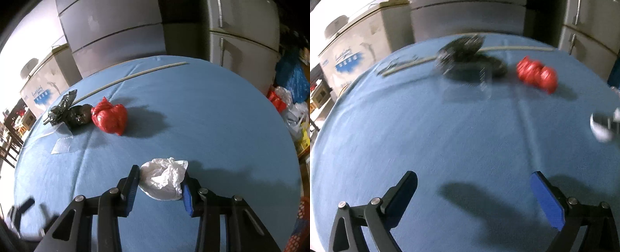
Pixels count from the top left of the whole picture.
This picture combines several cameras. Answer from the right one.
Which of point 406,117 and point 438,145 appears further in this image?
point 406,117

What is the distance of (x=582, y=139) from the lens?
0.459 ft

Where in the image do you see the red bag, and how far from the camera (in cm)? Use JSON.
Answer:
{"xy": [537, 75], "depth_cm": 18.6}

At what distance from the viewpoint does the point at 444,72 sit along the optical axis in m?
0.212

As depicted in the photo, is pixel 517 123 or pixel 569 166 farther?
pixel 517 123

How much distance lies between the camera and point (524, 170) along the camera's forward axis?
125 mm

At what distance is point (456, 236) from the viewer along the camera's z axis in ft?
0.295

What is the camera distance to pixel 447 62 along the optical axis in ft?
0.652

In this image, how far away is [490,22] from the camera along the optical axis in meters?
0.508

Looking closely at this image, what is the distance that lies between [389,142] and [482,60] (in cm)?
19.1

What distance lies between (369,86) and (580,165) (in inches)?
17.03

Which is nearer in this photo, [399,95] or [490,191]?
[490,191]

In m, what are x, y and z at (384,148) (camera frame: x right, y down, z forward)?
(-0.105, 0.028, 0.153)

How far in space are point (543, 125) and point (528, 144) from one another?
0.138 feet

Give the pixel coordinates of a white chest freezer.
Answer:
(354, 54)

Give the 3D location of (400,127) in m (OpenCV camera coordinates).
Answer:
(-0.090, 0.001, 0.174)

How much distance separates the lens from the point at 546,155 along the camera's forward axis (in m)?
0.133

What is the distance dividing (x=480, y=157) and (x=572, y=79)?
306mm

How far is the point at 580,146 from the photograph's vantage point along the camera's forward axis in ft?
0.439

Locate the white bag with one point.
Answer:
[600, 130]
